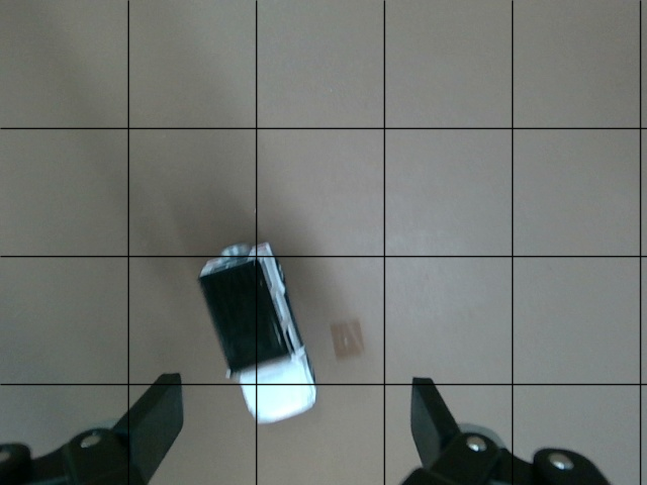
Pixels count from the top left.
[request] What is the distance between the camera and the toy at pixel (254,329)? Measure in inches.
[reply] about 10.1 inches
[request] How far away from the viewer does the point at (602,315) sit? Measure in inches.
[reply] about 12.1 inches
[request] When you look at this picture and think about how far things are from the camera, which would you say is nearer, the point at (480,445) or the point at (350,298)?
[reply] the point at (480,445)
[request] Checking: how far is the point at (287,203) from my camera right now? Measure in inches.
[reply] about 11.8 inches
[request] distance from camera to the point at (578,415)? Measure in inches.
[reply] about 12.3 inches
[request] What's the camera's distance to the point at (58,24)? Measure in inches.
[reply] about 11.3 inches
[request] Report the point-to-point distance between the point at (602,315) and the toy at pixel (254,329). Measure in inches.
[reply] about 10.7 inches
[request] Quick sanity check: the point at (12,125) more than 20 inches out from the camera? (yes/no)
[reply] no
